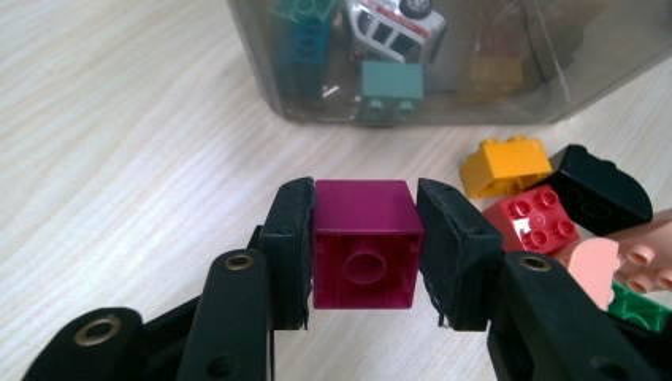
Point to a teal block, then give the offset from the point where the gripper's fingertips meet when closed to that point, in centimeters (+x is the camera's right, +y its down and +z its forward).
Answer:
[305, 37], offset (-2.1, -6.7, 2.0)

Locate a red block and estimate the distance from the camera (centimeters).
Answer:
(534, 226), 17.2 centimeters

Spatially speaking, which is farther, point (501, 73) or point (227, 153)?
point (227, 153)

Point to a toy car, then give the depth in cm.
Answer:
(393,24), 12.7 cm

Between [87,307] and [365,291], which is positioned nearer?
[365,291]

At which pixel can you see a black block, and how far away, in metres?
[595,186], 0.170 metres

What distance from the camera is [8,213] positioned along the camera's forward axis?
17.9 cm

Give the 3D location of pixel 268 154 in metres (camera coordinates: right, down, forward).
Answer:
(-0.039, -0.021, 0.199)

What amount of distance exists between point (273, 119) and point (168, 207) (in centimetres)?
7.7

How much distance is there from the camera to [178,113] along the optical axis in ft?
0.675

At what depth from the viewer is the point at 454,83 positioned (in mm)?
165

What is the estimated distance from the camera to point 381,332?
169mm

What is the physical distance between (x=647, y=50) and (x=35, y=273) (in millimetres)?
301

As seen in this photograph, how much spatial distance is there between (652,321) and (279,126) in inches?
8.42

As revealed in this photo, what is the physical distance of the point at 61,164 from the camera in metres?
0.190

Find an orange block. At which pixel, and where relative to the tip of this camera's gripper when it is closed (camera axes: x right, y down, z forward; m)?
(504,162), offset (0.075, -0.022, 0.059)

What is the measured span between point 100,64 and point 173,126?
2.67 inches

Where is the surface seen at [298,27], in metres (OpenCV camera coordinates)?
(-0.014, -0.061, 0.129)

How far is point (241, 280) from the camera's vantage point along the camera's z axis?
0.065m

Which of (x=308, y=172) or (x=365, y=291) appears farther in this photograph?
(x=308, y=172)

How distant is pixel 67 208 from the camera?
0.594ft

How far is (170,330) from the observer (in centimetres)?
6.5
